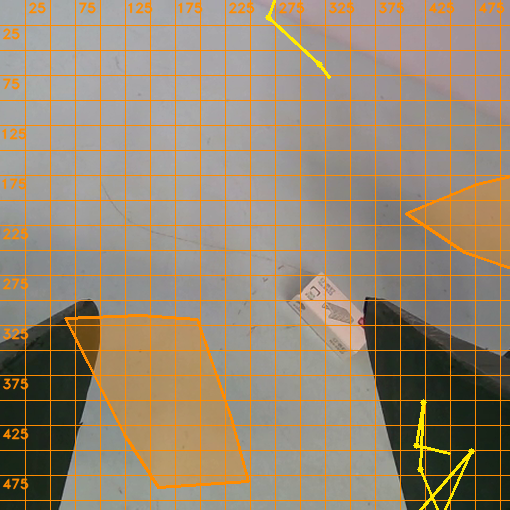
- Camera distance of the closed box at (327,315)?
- 0.304 metres
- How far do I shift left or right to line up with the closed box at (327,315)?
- 0.063 metres to the right
